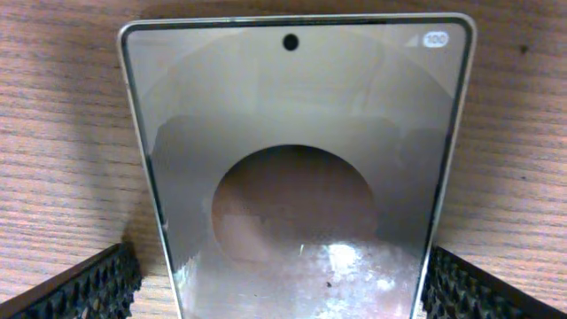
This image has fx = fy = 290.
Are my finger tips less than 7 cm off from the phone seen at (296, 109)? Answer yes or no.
Yes.
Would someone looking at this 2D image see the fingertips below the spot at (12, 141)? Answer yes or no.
Yes.
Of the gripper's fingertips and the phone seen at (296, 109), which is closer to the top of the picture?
The phone seen at (296, 109).
